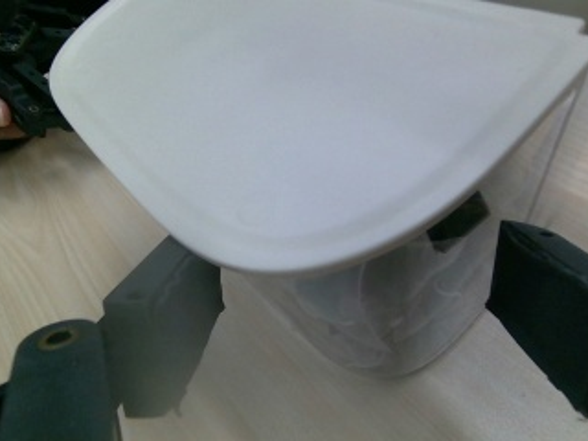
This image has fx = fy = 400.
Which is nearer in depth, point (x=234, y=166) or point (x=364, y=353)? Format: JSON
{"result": "point (x=234, y=166)"}
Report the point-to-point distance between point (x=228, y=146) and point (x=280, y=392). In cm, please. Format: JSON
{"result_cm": 11.5}
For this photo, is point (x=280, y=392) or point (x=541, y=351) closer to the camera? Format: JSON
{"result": "point (x=541, y=351)"}
